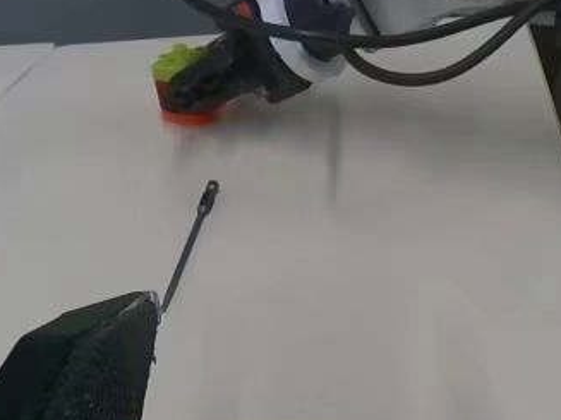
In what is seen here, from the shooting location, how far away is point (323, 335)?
10.45 inches

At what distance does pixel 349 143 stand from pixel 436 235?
92mm

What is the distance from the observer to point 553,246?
0.949 feet

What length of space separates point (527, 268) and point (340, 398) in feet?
0.338

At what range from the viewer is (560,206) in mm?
310

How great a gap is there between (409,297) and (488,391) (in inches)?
2.19

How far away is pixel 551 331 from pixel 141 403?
200 mm

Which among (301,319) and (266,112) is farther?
(266,112)

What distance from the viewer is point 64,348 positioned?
3.00 inches

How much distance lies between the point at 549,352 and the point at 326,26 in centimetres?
19.0

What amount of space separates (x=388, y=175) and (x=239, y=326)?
0.393ft

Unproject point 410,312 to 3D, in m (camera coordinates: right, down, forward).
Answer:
(0.053, 0.042, 0.269)

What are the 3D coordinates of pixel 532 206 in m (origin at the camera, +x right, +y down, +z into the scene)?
(0.120, -0.002, 0.313)

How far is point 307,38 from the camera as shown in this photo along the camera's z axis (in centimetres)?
33.4

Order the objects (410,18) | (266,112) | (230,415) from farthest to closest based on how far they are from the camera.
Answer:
(266,112)
(410,18)
(230,415)

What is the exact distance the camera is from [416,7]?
12.62 inches

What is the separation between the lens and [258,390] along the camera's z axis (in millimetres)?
249

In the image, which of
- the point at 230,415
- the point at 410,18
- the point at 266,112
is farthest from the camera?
the point at 266,112

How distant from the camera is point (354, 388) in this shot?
24.3cm

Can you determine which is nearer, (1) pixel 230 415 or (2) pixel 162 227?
(1) pixel 230 415

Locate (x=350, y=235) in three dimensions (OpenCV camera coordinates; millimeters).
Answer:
(33, 12, 312)

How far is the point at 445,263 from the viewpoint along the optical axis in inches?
11.41
